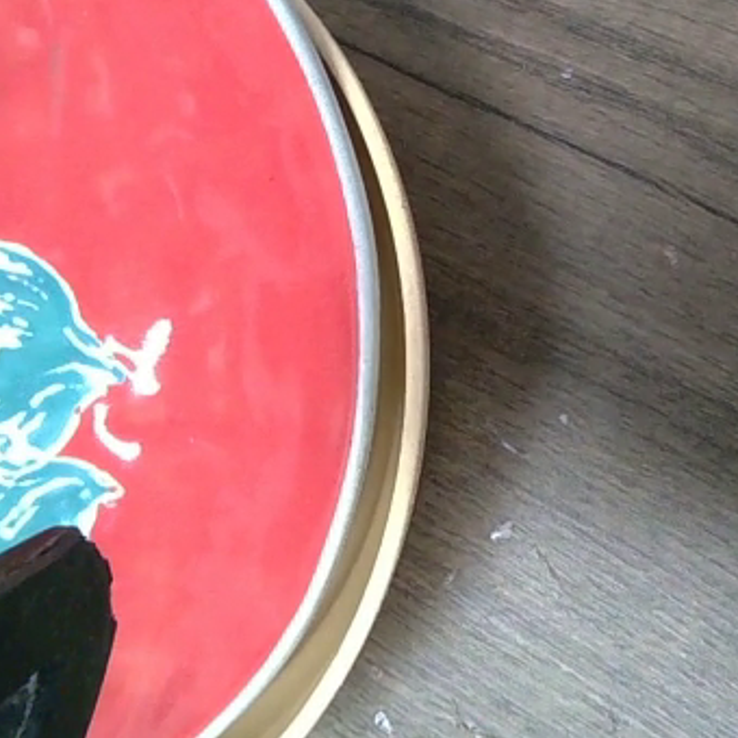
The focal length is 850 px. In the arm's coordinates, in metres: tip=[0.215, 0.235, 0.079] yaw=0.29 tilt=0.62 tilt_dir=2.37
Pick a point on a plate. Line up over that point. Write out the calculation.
Plate: pixel (92, 278)
Going straight down, the gripper lands at: (621, 496)
Offset right in the picture ≈ -0.105 m
Offset up in the picture ≈ 0.042 m
Picture right, in the arm's axes = (cos(yaw), sin(yaw)) = (cos(0.29), sin(0.29)) = (0.958, 0.286)
Picture up, in the arm's axes = (-sin(yaw), cos(yaw)) = (-0.286, 0.958)
Move = offset right · picture right + offset up · picture up = -0.105 · (0.958, 0.286) + 0.042 · (-0.286, 0.958) = (-0.113, 0.010) m
New position = tip + move = (0.215, 0.235) + (-0.113, 0.010) = (0.102, 0.245) m
Distance to move = √((-0.113)² + 0.010²) = 0.113 m
Lined up already (within 0.02 m)? 0.113 ≥ 0.02, so no
